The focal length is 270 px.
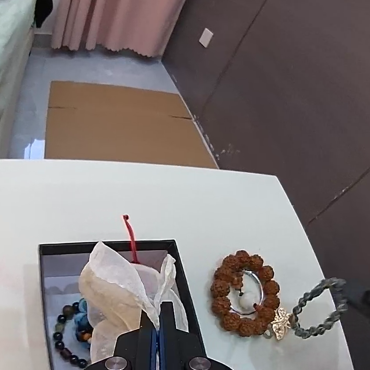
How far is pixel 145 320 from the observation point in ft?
0.326

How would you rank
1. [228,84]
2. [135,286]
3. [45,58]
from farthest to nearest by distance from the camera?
[45,58]
[228,84]
[135,286]

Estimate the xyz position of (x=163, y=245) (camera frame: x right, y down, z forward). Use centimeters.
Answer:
(-1.6, 4.6, 20.3)

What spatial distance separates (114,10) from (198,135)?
88.1 centimetres

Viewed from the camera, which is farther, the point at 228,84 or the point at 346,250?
the point at 228,84

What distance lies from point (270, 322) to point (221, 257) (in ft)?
0.293

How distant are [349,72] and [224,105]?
0.588 meters

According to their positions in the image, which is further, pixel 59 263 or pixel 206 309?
pixel 206 309

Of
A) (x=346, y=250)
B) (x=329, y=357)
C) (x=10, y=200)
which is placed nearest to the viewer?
(x=10, y=200)

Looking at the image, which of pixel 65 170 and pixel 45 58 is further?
pixel 45 58

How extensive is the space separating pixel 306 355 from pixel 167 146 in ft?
3.142

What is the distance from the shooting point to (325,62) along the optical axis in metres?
0.690

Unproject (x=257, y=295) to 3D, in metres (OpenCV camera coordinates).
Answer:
(0.083, 0.118, 0.275)

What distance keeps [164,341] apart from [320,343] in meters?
0.285

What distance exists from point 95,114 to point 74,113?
87mm

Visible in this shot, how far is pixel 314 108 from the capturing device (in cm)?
74.1

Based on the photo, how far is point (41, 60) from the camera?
4.103 ft

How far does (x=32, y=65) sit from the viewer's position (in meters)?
1.191

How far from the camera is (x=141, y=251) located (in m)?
0.199

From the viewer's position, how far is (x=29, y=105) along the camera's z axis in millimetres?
982

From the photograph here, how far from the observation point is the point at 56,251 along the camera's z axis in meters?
0.168

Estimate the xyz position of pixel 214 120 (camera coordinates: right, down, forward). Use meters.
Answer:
(0.136, -0.288, 1.191)

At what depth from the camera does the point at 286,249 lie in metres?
0.340
